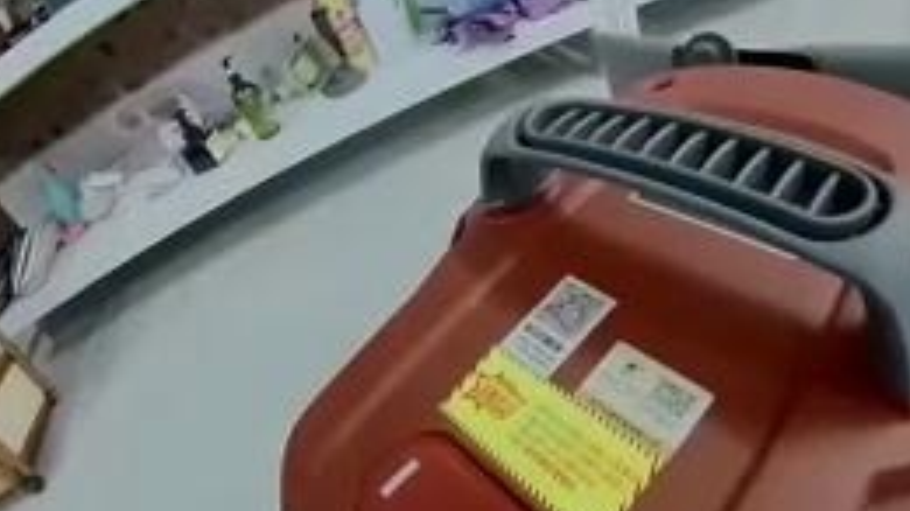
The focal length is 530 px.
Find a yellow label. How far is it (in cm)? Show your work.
Pixel: (558, 449)
Opposite edges: (518, 485), (574, 400)
Size in pixels = √((574 - 518)² + (485 - 400)²) = 102 px
Actual size ≈ 2.6 cm
Distance from the camera = focal length · actual size / size in pixels = 530 · 2.6 / 102 = 13.5 cm
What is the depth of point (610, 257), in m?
0.16
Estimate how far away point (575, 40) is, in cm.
126.1
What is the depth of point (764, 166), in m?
0.11
